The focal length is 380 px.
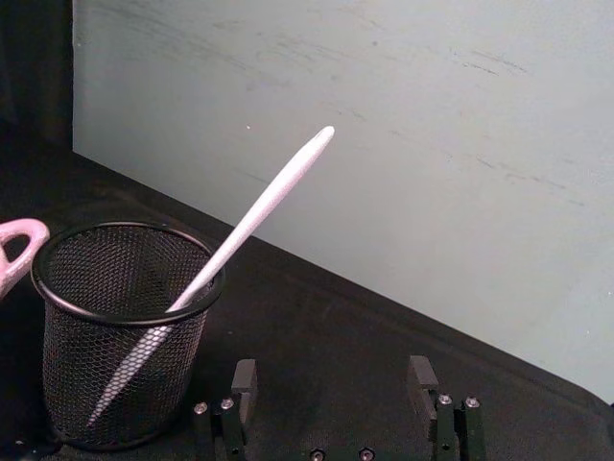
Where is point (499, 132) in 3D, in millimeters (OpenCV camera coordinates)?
(315, -162, 613)

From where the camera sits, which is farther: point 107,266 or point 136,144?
point 136,144

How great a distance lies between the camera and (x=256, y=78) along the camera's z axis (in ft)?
2.298

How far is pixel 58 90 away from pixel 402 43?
0.700 m

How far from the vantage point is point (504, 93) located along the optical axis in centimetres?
59.1

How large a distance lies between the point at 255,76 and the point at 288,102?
78mm

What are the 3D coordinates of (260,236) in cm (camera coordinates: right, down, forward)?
(-10.0, 1.1, 82.3)

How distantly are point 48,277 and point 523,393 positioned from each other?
1.342 feet

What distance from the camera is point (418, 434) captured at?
11.52 inches

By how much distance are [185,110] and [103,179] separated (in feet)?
1.187

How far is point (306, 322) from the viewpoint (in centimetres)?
35.5

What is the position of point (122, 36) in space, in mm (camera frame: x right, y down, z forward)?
(-372, -393, 756)

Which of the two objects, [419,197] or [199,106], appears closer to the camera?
[419,197]

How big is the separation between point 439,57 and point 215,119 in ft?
1.408

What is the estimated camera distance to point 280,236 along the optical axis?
2.654ft

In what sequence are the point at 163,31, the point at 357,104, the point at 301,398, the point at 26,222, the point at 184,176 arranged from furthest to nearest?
the point at 184,176
the point at 163,31
the point at 357,104
the point at 301,398
the point at 26,222

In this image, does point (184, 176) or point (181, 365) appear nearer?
point (181, 365)

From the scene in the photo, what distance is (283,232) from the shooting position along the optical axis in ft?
2.638

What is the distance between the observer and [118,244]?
226mm

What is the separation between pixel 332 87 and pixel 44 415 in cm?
60.5

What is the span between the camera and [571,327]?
69.3 cm

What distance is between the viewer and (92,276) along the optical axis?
0.728ft

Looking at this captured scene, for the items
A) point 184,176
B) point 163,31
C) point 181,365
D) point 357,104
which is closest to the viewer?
point 181,365
